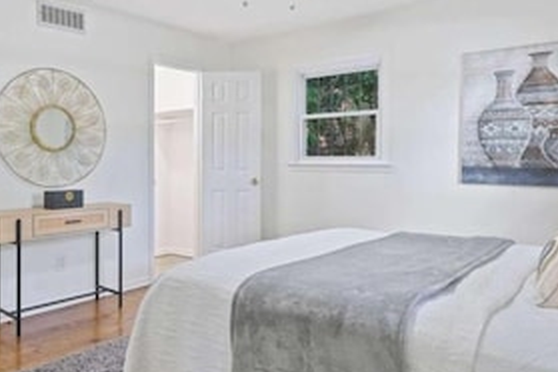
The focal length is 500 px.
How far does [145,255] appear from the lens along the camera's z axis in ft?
15.1

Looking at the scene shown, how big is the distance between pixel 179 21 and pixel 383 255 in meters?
3.17

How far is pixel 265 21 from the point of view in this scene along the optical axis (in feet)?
14.8

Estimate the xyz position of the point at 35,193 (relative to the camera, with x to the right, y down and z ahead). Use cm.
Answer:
(-188, 4, 373)

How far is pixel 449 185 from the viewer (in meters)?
4.00

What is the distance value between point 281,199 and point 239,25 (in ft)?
5.76

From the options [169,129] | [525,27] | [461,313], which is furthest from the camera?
[169,129]

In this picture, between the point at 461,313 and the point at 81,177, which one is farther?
the point at 81,177

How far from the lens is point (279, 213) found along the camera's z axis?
5.08 m

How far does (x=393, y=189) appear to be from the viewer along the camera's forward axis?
4301 mm

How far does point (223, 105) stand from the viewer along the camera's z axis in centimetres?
498

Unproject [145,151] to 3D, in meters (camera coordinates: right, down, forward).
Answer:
(-1.24, -0.34, 4.49)

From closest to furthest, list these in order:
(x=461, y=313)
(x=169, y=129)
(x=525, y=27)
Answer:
(x=461, y=313) → (x=525, y=27) → (x=169, y=129)

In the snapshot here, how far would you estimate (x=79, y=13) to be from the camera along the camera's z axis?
3878 millimetres

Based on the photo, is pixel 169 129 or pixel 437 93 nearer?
pixel 437 93

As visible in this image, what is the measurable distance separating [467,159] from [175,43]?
2.85 meters

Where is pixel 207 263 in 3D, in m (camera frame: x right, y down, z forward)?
(-0.29, 0.30, 2.00)

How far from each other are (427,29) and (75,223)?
10.3 ft

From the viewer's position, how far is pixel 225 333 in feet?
5.68

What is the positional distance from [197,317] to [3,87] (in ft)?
8.76

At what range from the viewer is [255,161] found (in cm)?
497

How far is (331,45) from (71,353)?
130 inches

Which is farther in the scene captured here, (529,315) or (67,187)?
(67,187)
